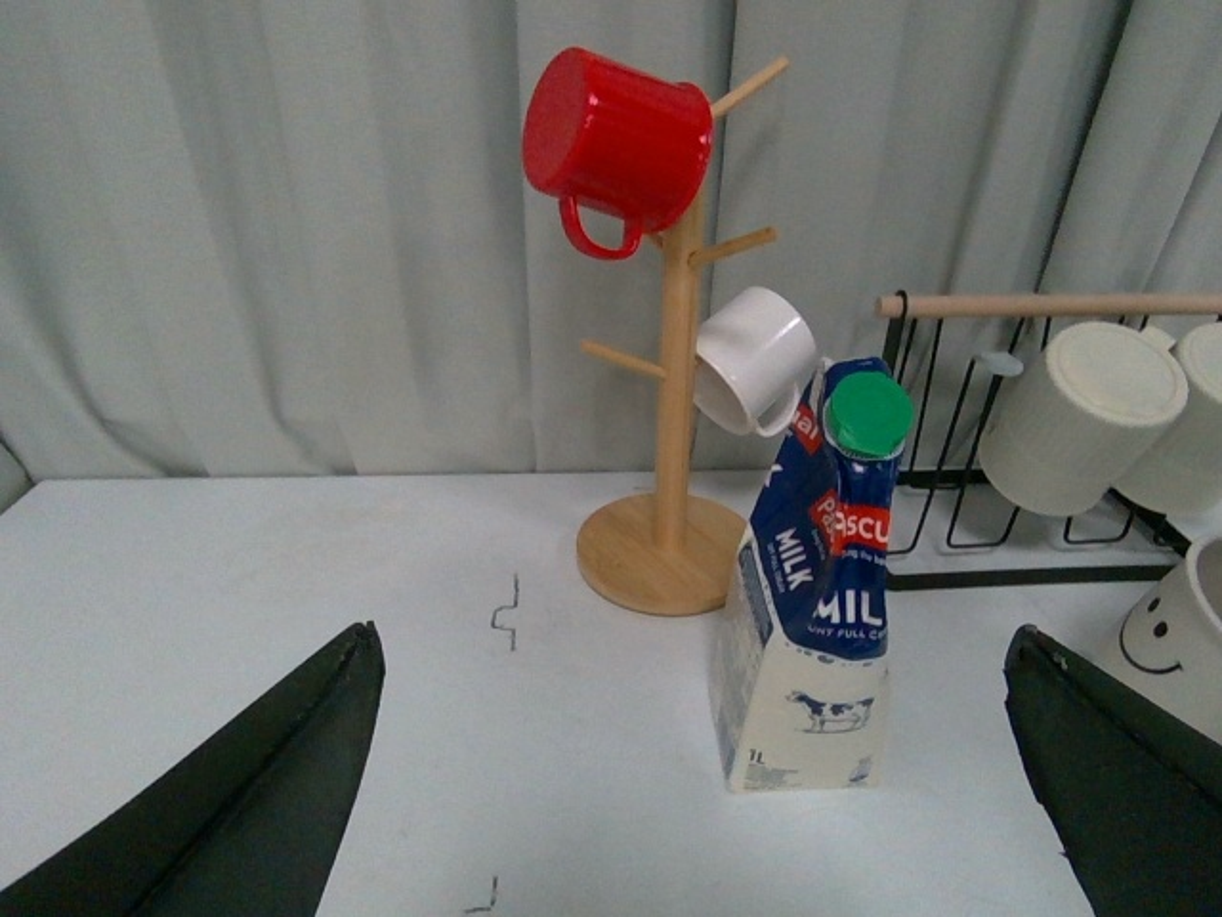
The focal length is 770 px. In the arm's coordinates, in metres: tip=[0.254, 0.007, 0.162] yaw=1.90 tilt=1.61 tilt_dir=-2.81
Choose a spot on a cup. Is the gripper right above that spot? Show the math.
Cup: pixel (757, 354)
Spot straight below the gripper: below the picture
Gap right in the picture ≈ 0.080 m
Gap up in the picture ≈ 0.349 m
Picture right, in the arm's axes = (cos(yaw), sin(yaw)) = (cos(1.90), sin(1.90)) = (-0.323, 0.946)
Picture up, in the arm's axes = (-sin(yaw), cos(yaw)) = (-0.946, -0.323)
Move = gap right × picture right + gap up × picture up = 0.080 × (-0.323, 0.946) + 0.349 × (-0.946, -0.323) = (-0.356, -0.037) m
New position = tip + move = (0.254, 0.007) + (-0.356, -0.037) = (-0.102, -0.030) m
Distance to move = √((-0.356)² + (-0.037)²) = 0.358 m
Lined up (within 0.02 m)? 0.358 ≥ 0.02, so no
